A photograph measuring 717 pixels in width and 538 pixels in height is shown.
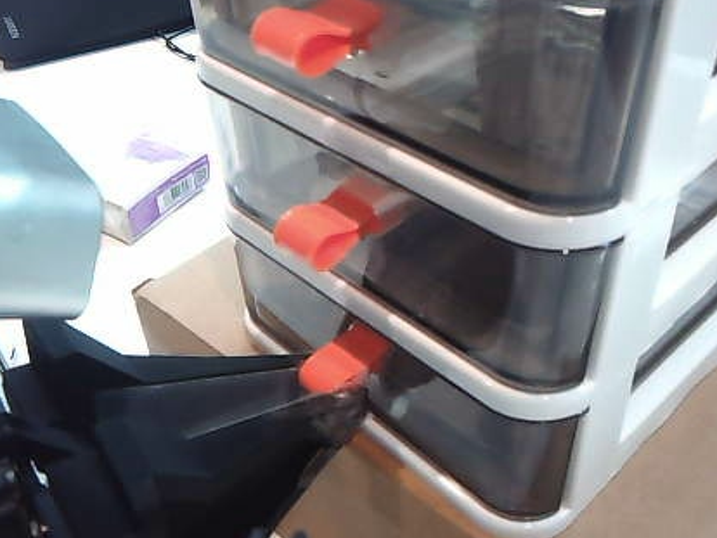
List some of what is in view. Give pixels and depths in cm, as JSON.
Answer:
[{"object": "drawer", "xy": [605, 194], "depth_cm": 14.3}]

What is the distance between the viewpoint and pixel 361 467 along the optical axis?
23.4 centimetres

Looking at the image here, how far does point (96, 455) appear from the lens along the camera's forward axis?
16.8cm

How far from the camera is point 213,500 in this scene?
17.5 cm

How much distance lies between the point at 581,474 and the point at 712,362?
0.082m

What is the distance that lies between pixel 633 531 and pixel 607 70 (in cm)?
13.3

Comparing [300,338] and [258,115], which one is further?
[300,338]

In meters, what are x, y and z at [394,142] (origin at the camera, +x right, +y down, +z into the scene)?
(0.008, -0.027, 0.169)

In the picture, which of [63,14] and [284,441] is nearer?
[284,441]

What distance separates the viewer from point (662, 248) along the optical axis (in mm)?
164

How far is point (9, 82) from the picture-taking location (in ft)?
2.093

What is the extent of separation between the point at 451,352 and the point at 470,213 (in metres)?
0.042

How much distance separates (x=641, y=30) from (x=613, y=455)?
12.3 cm

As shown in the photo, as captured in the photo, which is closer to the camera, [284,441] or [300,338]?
[284,441]

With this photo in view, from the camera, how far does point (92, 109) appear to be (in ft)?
1.960

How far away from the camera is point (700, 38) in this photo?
5.25 inches

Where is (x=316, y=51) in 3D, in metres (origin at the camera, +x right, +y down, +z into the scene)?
(-0.008, -0.043, 0.156)

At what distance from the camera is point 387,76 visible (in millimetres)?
164
